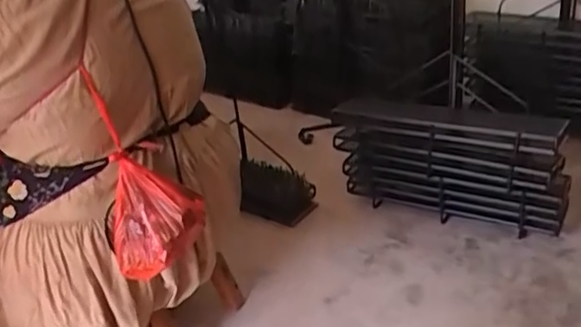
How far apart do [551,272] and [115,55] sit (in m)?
1.209

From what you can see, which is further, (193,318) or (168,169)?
(193,318)

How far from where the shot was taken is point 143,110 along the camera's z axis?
3.592 feet

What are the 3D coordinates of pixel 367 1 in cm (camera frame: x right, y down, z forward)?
(27.8, -58.3, 213.7)

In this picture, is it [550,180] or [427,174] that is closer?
[550,180]

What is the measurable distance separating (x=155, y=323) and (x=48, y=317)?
283 millimetres

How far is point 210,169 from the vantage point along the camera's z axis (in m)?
1.265

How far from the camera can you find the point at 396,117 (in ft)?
5.436

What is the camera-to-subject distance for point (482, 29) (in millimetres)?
1972

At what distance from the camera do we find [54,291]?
1.118 metres

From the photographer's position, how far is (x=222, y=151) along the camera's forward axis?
4.192 ft

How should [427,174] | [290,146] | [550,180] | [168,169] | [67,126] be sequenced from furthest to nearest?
1. [290,146]
2. [427,174]
3. [550,180]
4. [168,169]
5. [67,126]

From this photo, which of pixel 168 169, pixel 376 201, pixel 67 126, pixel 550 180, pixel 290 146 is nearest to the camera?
pixel 67 126

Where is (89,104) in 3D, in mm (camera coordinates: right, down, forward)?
(-341, -101, 1009)

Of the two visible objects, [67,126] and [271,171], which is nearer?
[67,126]

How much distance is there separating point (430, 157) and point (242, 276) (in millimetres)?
620

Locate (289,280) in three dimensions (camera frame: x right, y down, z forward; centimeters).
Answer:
(-0.4, 32.7, 165.7)

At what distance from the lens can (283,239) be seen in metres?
1.850

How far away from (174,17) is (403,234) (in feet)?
3.139

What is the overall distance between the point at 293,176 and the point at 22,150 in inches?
40.34

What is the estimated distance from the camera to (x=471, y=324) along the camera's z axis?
4.634ft

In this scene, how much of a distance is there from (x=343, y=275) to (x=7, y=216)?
87.5 centimetres

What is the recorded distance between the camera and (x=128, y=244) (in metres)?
1.052
